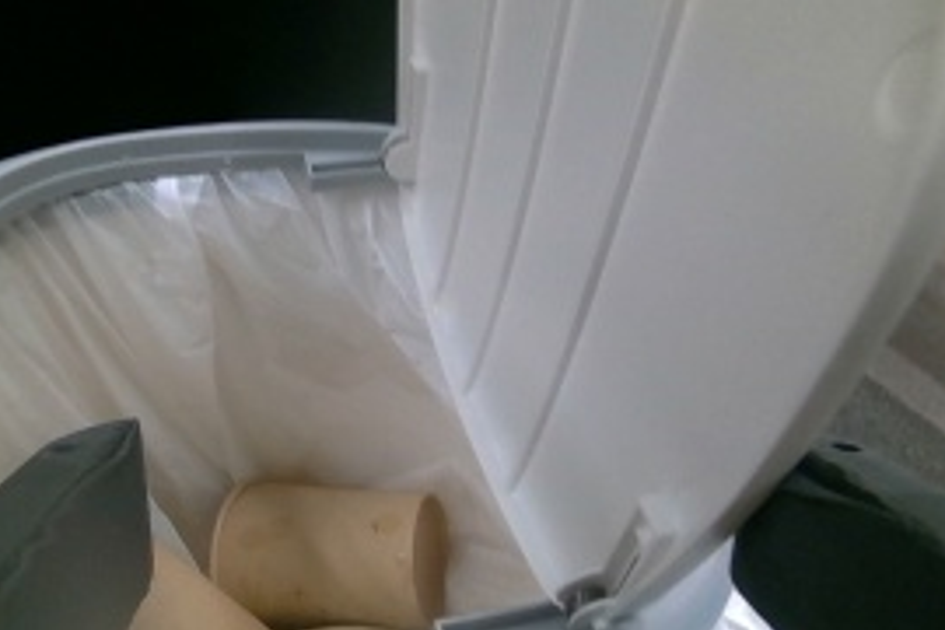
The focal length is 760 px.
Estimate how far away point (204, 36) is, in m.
1.130
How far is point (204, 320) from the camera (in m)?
0.261
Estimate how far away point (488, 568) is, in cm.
29.5
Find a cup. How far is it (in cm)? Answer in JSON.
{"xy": [327, 554], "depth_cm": 29.9}
